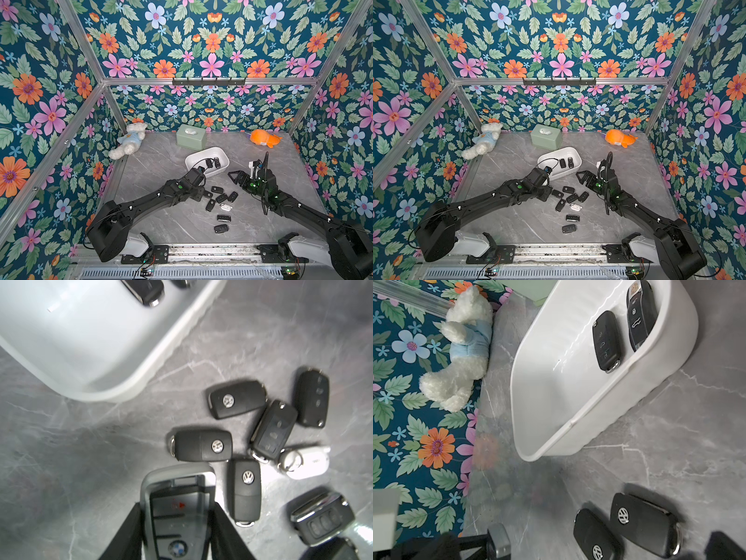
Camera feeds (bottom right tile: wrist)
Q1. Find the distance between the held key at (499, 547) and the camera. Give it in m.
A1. 0.232 metres.

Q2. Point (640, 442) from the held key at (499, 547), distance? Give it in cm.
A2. That's roughly 15.4 centimetres.

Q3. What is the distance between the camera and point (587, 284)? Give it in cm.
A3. The camera is 28.6 centimetres from point (587, 284).

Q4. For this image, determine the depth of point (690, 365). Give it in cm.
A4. I'd estimate 20.6 centimetres.

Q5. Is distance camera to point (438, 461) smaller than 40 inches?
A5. yes

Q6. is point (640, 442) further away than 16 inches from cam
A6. no

